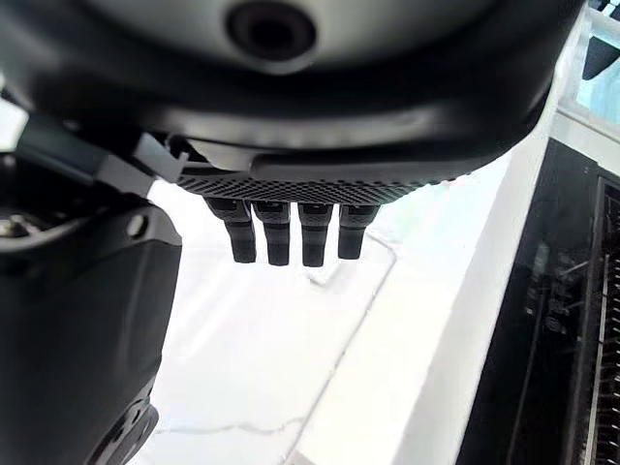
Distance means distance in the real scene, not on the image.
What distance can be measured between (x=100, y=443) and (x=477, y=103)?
105 millimetres

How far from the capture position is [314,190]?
8.0cm

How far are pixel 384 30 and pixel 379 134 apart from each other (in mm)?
16

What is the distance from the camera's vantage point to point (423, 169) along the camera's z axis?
2.38 inches

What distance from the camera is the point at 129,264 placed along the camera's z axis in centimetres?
6.1

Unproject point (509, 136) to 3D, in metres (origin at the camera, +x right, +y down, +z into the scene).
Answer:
(0.038, -0.020, 0.054)

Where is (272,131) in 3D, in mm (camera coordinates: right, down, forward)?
(-6, -20, 52)

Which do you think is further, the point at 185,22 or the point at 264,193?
the point at 264,193

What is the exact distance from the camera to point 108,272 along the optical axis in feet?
0.186

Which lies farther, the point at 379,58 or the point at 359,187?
the point at 359,187

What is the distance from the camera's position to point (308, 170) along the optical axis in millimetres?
62

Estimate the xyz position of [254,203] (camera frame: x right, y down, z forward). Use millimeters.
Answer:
(-24, -17, 128)

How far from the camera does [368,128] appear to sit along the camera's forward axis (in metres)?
0.052

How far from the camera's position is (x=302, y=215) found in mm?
133

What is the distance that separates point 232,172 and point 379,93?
0.039 m

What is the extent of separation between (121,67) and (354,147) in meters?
0.039

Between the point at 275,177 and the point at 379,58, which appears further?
the point at 275,177

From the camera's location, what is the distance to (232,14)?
0.127ft

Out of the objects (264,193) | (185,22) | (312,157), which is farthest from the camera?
(264,193)

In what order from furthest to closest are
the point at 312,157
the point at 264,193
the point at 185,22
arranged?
the point at 264,193
the point at 312,157
the point at 185,22

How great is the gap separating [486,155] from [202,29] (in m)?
0.054

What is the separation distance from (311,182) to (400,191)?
0.024 meters

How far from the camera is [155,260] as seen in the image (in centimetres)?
6.7
